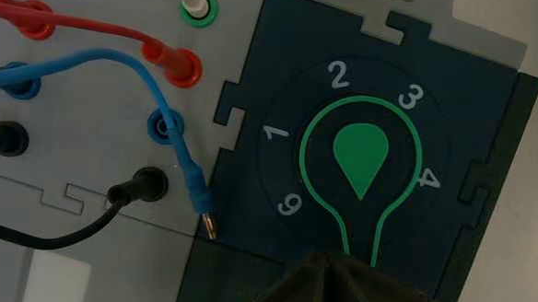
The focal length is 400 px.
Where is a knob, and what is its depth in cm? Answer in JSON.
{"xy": [360, 161], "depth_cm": 13.4}
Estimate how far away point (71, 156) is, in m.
0.154
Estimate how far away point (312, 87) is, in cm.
15.0
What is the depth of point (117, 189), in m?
0.125
